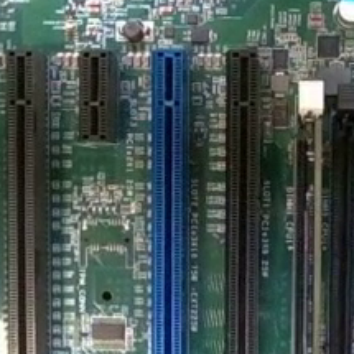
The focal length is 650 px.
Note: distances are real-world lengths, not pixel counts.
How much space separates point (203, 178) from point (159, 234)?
0.02 m

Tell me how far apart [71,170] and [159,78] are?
1.51 inches

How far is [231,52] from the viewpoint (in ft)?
0.58

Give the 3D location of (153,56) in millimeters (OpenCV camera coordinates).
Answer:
(-6, -33, 181)

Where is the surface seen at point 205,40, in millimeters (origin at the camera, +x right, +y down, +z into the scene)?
(8, -39, 187)

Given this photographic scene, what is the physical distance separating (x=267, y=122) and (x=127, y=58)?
4.4 centimetres

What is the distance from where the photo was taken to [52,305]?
0.20 metres

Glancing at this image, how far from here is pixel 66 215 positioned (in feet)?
0.64

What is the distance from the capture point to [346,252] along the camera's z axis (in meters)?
0.18

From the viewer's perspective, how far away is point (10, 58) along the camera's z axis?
0.611 ft

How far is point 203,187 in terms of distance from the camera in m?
0.19

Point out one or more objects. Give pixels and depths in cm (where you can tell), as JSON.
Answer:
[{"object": "white latch", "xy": [308, 96], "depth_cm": 16.8}, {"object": "ram", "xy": [315, 295]}]

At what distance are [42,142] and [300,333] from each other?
9.2 cm

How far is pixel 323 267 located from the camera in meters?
0.18

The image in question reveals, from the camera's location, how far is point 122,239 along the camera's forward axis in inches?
7.55
